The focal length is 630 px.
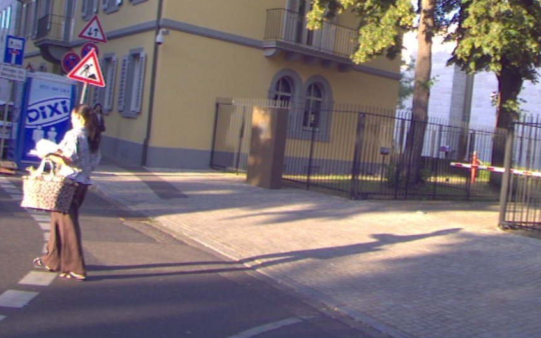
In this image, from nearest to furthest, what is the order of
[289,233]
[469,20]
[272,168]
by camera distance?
[289,233]
[272,168]
[469,20]

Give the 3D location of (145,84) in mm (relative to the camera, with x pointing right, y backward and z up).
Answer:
(-3726, -19195, 2456)

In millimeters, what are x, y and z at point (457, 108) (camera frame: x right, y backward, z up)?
(18625, -61394, 5820)

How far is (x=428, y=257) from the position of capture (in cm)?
877

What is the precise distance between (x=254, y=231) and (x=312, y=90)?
514 inches

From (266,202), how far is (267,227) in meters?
2.99

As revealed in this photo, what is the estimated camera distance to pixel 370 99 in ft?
78.7

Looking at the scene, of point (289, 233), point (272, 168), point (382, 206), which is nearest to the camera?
point (289, 233)

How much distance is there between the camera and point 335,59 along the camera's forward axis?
850 inches

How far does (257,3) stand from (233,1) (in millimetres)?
931

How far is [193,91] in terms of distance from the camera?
1889 centimetres

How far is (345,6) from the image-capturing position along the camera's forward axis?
19422mm

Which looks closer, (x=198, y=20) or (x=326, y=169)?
(x=198, y=20)

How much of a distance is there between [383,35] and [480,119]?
146 ft

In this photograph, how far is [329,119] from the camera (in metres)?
22.7

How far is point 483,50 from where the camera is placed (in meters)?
19.1

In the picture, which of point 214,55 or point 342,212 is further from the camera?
point 214,55

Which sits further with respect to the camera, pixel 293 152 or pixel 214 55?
pixel 293 152

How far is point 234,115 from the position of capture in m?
19.9

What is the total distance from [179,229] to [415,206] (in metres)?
6.95

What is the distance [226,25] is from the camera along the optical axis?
19.4 m

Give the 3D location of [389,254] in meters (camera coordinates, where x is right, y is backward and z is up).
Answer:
(1.66, -8.76, -1.14)

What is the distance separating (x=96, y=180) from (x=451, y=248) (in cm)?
569
